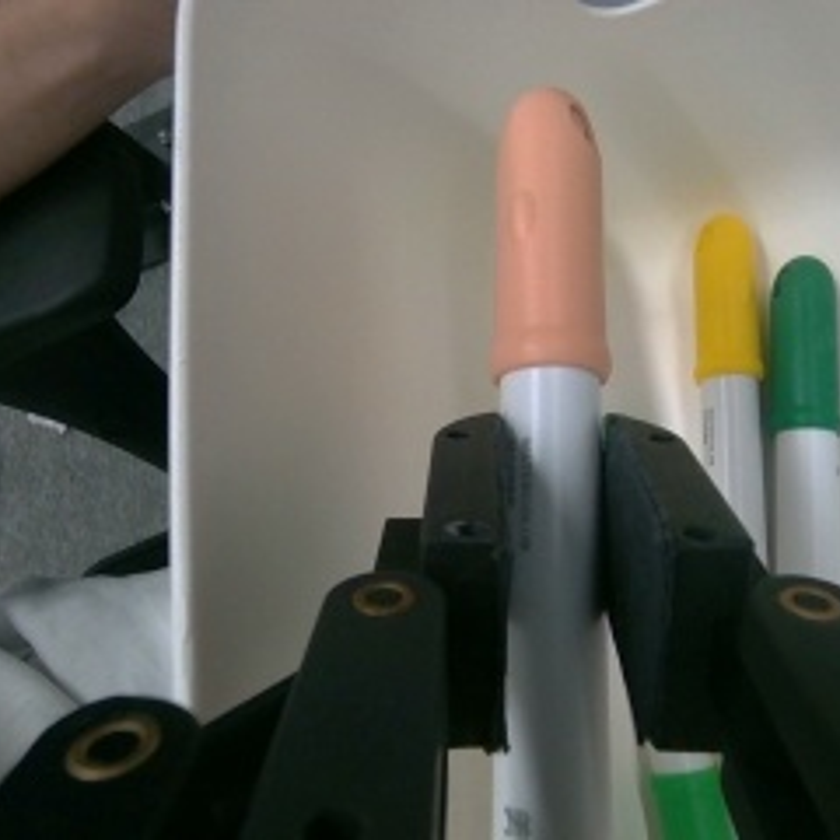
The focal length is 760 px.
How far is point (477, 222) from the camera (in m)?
0.164
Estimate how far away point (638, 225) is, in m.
0.207
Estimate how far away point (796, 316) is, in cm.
18.5
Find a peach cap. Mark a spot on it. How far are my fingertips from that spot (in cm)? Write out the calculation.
Where the fingertips would meet: pixel (535, 479), depth ≈ 11.2 cm
Peach cap: pixel (547, 246), depth ≈ 10.3 cm
Ahead = object depth − fingertip depth = 10.3 − 11.2 = -0.9 cm
Right of the fingertips ≈ 0.1 cm
Down from the fingertips ≈ -3.2 cm
Distance = √(ahead² + right² + down²) = √((-0.9)² + 0.1² + (-3.2)²) = 3.3 cm
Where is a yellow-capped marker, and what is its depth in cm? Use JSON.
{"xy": [729, 299], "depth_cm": 19.2}
